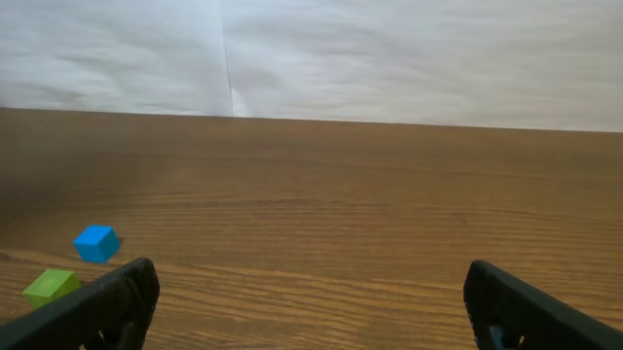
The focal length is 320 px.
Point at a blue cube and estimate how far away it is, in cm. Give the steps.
Position in the image: (95, 243)
Endpoints: (83, 257), (112, 229)
Size in pixels = sqrt((112 - 83)^2 + (257 - 229)^2) = 40 px
True size ≈ 3.9 cm
Distance from the camera = focal length * true size / size in pixels = 320 * 3.9 / 40 = 31.2 cm
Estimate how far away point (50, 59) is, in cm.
63.8
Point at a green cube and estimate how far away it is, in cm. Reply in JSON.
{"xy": [56, 282], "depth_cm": 27.2}
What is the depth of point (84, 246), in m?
0.32
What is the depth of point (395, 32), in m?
0.54
